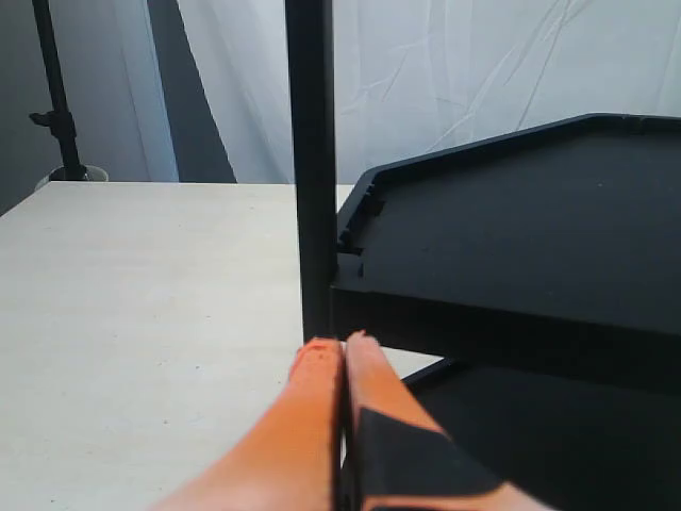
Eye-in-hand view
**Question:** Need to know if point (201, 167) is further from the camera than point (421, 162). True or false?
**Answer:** true

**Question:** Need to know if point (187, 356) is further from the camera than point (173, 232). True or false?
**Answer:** false

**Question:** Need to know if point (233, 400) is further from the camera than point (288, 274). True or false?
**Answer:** false

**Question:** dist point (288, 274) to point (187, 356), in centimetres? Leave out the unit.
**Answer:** 14.1

